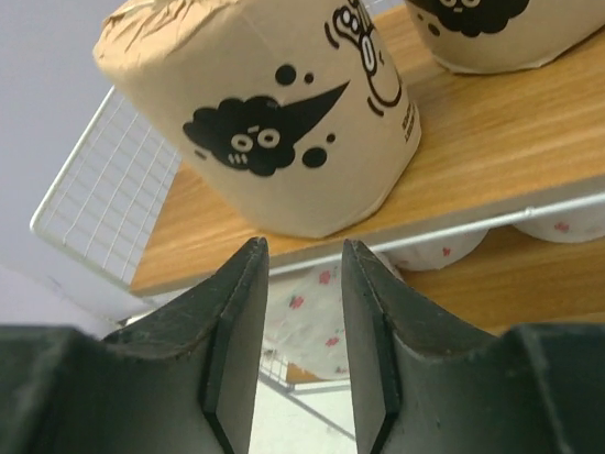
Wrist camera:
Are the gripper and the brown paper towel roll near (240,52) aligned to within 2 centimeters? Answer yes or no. No.
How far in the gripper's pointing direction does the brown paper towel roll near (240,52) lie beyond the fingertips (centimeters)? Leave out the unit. 4.9
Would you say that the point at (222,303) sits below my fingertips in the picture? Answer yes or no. Yes.
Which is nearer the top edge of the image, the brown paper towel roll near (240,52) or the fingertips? The brown paper towel roll near (240,52).
